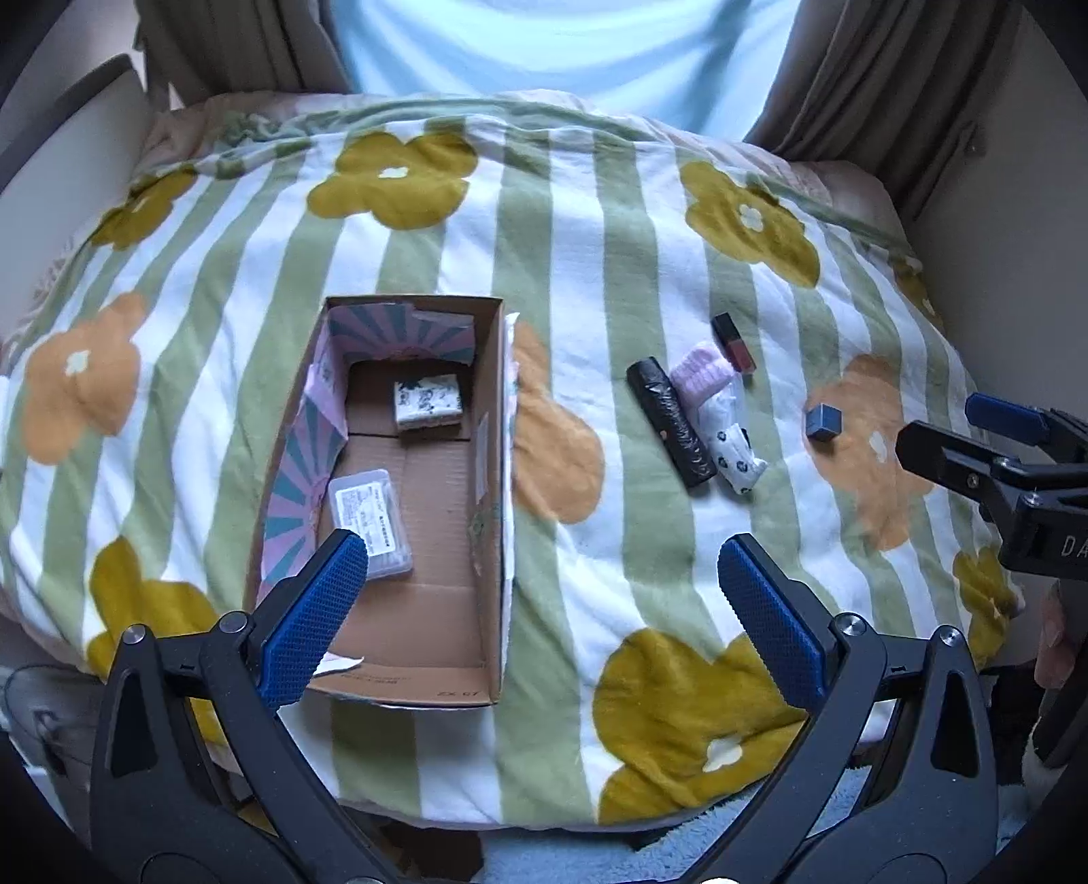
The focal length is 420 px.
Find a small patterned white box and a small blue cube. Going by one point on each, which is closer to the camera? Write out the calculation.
Small patterned white box: at (429, 402), depth ≈ 38.4 cm
Small blue cube: at (823, 421), depth ≈ 44.3 cm
Depths: 38.4 < 44.3
Closer to the camera: small patterned white box
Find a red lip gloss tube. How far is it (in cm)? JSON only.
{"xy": [734, 343], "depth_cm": 47.7}
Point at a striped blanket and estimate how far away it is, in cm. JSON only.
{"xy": [612, 271], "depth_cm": 50.2}
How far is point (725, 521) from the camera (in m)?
0.398
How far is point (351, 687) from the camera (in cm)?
20.6
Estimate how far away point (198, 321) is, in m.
0.389
